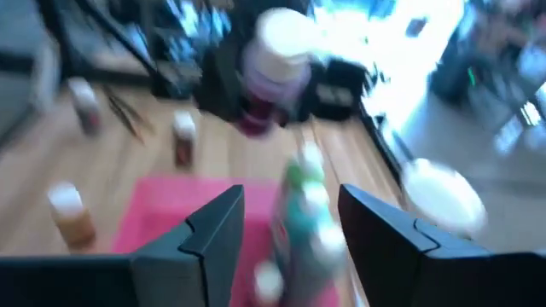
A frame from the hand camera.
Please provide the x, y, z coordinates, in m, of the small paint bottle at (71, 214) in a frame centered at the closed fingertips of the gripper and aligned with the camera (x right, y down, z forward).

[-0.234, 0.052, 0.198]

